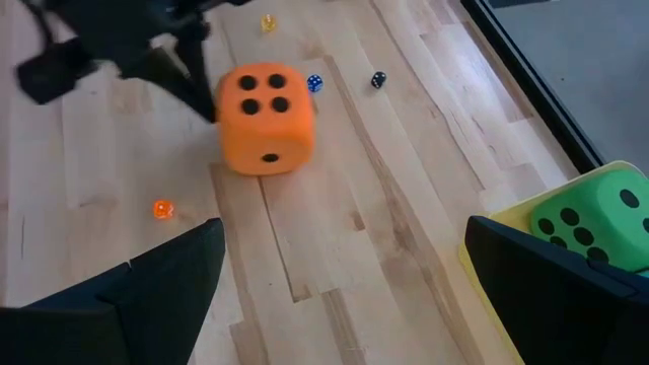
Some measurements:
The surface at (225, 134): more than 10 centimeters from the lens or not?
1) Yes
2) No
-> 1)
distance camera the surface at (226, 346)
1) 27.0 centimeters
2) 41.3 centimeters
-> 1)
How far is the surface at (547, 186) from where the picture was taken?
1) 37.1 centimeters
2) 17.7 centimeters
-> 1)
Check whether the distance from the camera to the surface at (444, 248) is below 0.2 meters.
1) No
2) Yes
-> 1)
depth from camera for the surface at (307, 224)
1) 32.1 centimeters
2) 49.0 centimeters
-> 1)
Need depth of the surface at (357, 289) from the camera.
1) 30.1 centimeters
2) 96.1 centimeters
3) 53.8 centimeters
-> 1)
